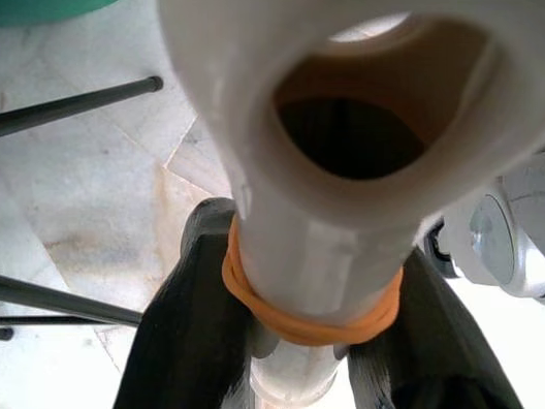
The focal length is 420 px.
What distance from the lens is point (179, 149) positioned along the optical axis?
68.9cm

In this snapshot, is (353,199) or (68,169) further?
(68,169)

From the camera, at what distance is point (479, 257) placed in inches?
11.87

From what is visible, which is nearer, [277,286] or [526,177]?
[277,286]

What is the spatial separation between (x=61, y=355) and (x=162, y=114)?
49.5cm

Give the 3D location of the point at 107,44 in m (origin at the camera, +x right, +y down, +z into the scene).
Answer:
(-0.273, -0.265, 0.681)

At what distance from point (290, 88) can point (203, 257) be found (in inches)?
1.34

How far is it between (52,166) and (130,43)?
27.7 centimetres

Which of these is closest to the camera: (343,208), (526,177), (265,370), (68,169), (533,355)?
(343,208)

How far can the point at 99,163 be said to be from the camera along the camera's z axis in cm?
73.2

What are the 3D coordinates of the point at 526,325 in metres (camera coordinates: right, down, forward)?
(0.353, 0.168, 0.595)

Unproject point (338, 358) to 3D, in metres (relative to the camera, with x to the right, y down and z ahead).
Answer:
(0.012, 0.029, 0.081)

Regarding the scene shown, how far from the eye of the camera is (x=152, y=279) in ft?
2.374

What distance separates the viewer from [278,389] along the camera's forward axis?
3.69 inches

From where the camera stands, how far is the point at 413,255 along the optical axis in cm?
7.7

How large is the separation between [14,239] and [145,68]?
43.4cm

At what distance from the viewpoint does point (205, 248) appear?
0.070 meters

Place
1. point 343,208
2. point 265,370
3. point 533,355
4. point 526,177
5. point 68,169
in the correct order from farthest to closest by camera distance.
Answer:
1. point 68,169
2. point 533,355
3. point 526,177
4. point 265,370
5. point 343,208

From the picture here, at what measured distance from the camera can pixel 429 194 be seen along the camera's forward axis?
0.218 feet

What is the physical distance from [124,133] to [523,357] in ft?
2.307

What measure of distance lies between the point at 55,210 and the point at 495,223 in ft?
2.423

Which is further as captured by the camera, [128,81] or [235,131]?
[128,81]

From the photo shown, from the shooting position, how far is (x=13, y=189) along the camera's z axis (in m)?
0.795
